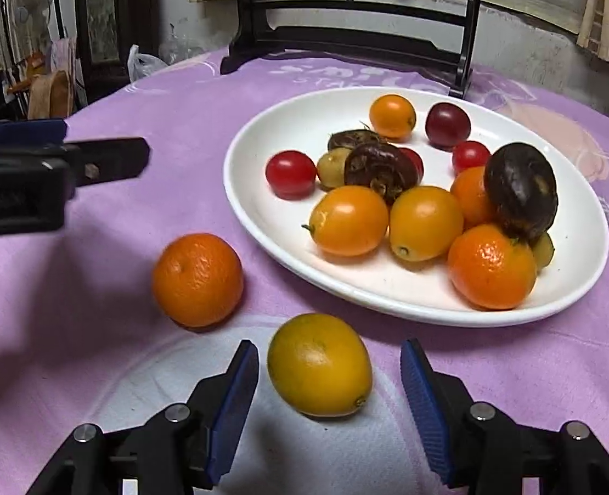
<question>Point to a white plate. Not visible? Then just say absent.</question>
<answer><584, 244></answer>
<question>Give a pixel on a yellow-orange fruit, and its distance along the optical axis in mm. Not visible? Then just say absent.</question>
<answer><319, 363>, 108 millimetres</answer>
<question>Point to a round orange. Not visible? Then just say absent.</question>
<answer><198, 280></answer>
